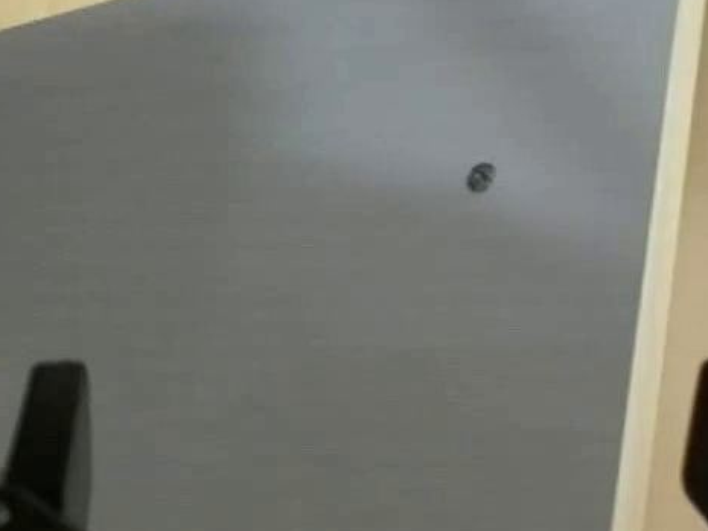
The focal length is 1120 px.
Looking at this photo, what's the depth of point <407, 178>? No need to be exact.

approximately 31 cm

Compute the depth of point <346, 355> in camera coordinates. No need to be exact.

approximately 30 cm

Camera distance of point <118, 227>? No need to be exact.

approximately 37 cm

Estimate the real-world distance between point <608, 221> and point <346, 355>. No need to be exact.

approximately 7 cm

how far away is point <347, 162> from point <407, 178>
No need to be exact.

approximately 2 cm

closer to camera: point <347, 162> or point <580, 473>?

point <580, 473>

